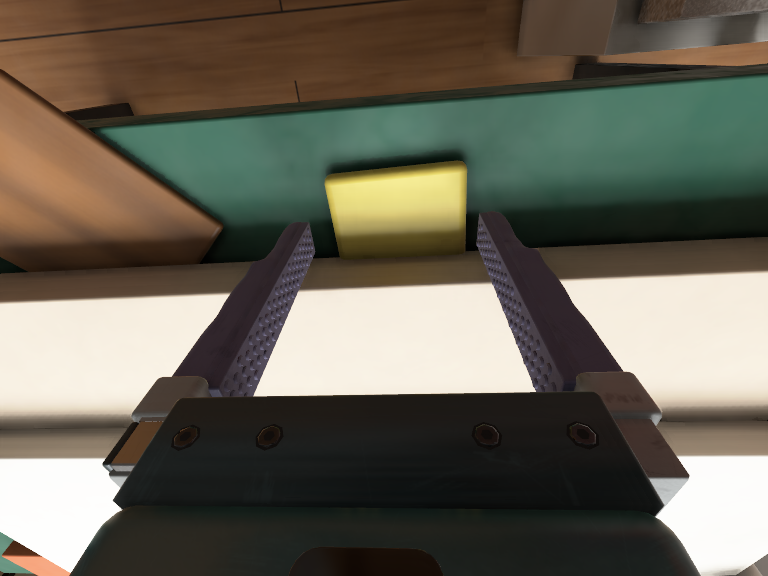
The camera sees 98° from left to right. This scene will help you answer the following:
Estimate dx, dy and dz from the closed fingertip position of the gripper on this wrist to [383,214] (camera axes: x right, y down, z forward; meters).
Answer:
(-0.005, -0.013, 0.020)

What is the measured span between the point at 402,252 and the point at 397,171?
0.153 ft

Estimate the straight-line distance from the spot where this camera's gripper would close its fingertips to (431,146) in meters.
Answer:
0.05

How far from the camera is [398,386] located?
22.1 centimetres

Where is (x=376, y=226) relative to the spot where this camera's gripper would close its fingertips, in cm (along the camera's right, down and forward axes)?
(-0.9, -0.8, 2.4)

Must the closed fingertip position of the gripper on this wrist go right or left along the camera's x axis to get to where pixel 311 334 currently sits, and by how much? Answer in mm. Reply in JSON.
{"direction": "left", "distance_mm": 47}

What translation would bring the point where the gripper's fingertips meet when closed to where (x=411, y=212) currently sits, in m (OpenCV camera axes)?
(0.010, -0.014, 0.018)

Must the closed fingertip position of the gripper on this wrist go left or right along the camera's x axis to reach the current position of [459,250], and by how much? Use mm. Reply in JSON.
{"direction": "right", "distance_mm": 39}

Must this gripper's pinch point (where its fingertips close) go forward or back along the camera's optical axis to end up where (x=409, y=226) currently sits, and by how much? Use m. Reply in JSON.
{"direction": "forward", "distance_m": 0.023}

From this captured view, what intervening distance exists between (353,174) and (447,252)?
2.72 inches

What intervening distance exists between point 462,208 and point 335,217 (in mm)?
70

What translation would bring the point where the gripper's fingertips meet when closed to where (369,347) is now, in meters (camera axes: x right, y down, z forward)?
(-0.013, 0.063, 0.036)

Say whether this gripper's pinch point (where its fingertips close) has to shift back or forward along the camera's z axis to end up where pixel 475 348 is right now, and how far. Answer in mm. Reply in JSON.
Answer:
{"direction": "forward", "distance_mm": 33}

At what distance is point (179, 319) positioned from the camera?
0.20 m

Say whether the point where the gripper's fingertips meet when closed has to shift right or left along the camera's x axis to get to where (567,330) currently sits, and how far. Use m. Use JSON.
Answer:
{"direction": "right", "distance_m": 0.043}

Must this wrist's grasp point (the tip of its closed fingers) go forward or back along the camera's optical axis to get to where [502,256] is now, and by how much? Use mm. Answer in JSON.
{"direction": "back", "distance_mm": 43}

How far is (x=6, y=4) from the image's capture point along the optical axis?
75.2 cm

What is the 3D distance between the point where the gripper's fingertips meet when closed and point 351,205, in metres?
0.03

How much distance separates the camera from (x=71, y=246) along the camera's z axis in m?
0.21

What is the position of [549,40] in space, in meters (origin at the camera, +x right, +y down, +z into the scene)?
(0.294, -0.440, 0.598)
